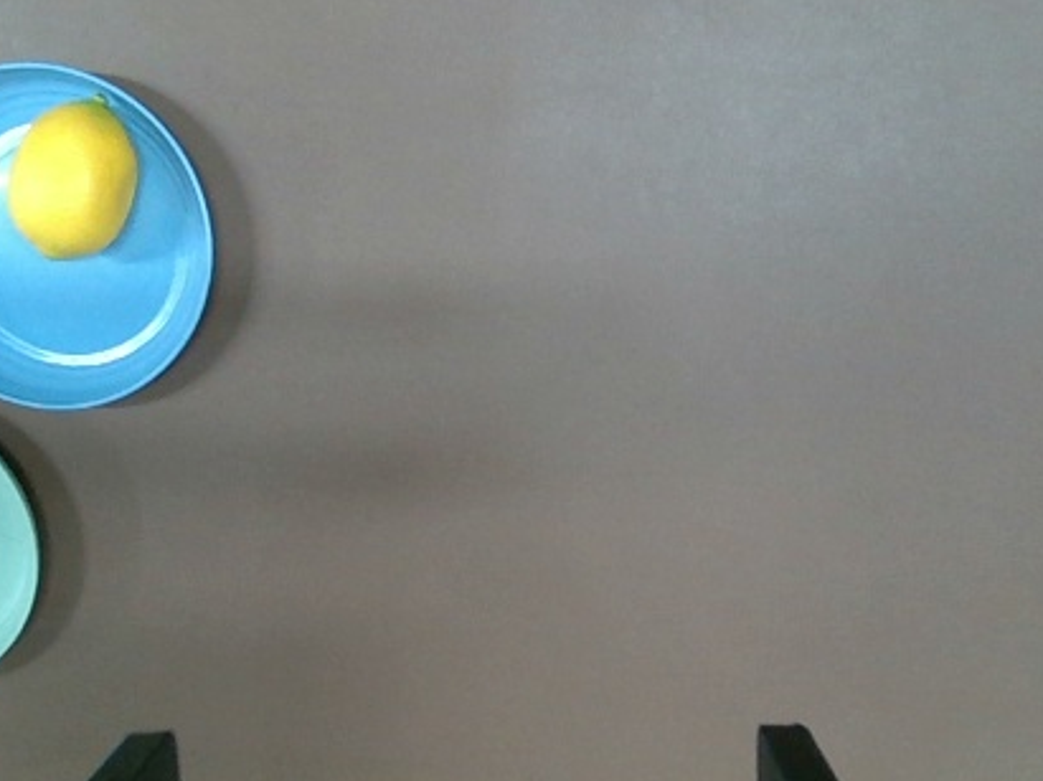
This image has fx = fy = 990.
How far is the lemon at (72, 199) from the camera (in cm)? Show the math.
True size ~ 8.2 cm
Edges: (72, 102), (72, 257)
Size in the image = 257 - 102 = 155 px
Distance from the camera = focal length * true size / size in the image = 990 * 8.2 / 155 = 52.4 cm
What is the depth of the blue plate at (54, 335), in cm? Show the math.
True size ~ 19.8 cm
Edges: (44, 64), (44, 406)
Size in the image = 406 - 64 = 342 px
Distance from the camera = focal length * true size / size in the image = 990 * 19.8 / 342 = 57.3 cm
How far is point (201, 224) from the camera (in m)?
0.568
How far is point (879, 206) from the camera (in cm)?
56.0
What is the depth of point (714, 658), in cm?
61.9
